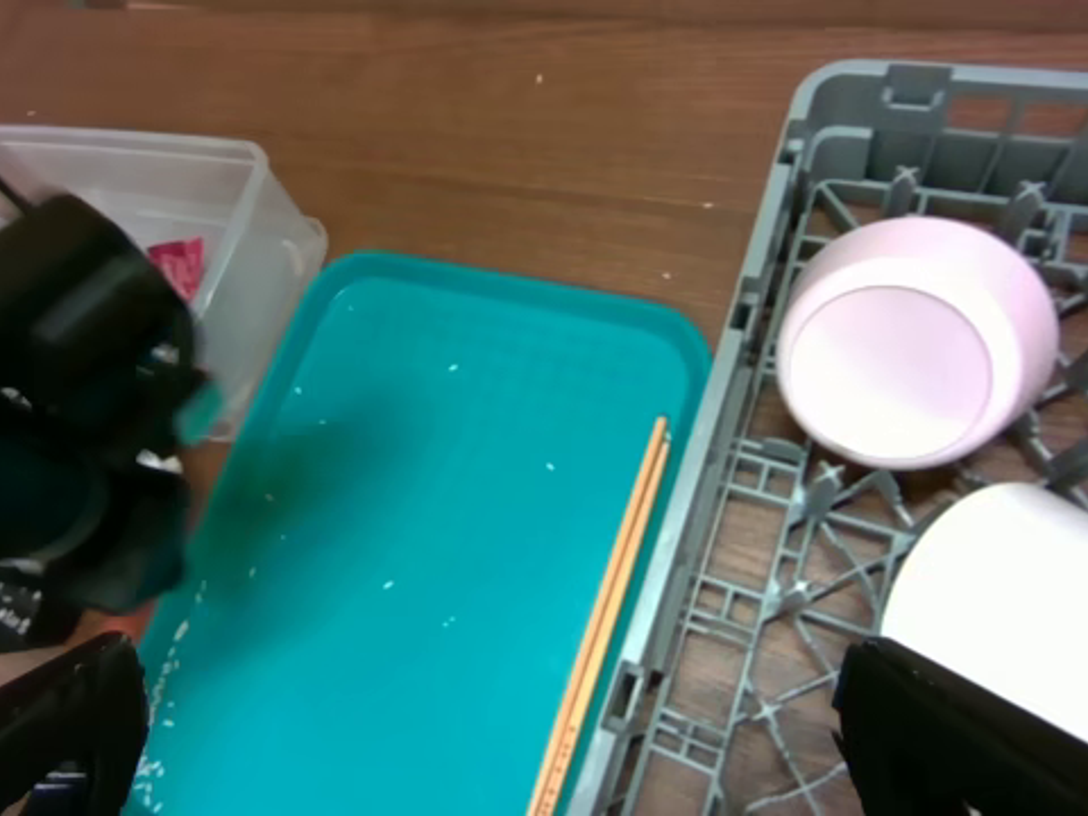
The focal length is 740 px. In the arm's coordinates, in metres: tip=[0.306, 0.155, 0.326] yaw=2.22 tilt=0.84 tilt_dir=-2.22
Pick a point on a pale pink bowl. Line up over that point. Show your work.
Pale pink bowl: pixel (919, 341)
Spot straight below the gripper: (666, 686)
Error right in the picture ≈ 0.121 m
Error up in the picture ≈ 0.135 m
Picture right, in the arm's axes = (cos(yaw), sin(yaw)) = (cos(2.22), sin(2.22)) = (-0.605, 0.797)
Picture up, in the arm's axes = (-sin(yaw), cos(yaw)) = (-0.797, -0.605)
Move = error right * picture right + error up * picture up = 0.121 * (-0.605, 0.797) + 0.135 * (-0.797, -0.605) = (-0.181, 0.015) m
New position = tip + move = (0.306, 0.155) + (-0.181, 0.015) = (0.125, 0.170) m
Length of the move = sqrt((-0.181)^2 + 0.015^2) = 0.182 m
Lined up already (within 0.02 m)? 0.182 >= 0.02, so no
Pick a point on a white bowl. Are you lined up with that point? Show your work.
White bowl: pixel (1032, 613)
Spot straight below the gripper: (666, 686)
Error right in the picture ≈ 0.137 m
Error up in the picture ≈ 0.024 m
Picture right, in the arm's axes = (cos(yaw), sin(yaw)) = (cos(2.22), sin(2.22)) = (-0.605, 0.797)
Picture up, in the arm's axes = (-sin(yaw), cos(yaw)) = (-0.797, -0.605)
Move = error right * picture right + error up * picture up = 0.137 * (-0.605, 0.797) + 0.024 * (-0.797, -0.605) = (-0.102, 0.095) m
New position = tip + move = (0.306, 0.155) + (-0.102, 0.095) = (0.204, 0.250) m
Length of the move = sqrt((-0.102)^2 + 0.095^2) = 0.139 m
Lined up (within 0.02 m)? 0.139 >= 0.02, so no
